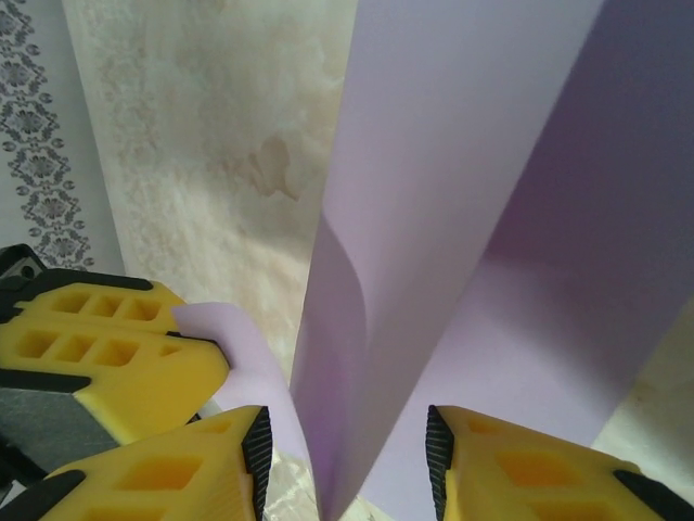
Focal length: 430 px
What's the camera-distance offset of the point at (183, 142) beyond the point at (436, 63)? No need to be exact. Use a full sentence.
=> The camera's distance to the point at (183, 142) is greater than its distance to the point at (436, 63) by 17 centimetres.
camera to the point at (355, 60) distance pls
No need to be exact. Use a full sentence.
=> The estimated depth of the point at (355, 60) from the camera is 13 centimetres.
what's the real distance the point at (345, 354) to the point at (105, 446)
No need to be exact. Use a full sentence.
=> The vector from the point at (345, 354) to the point at (105, 446) has a length of 9 centimetres.
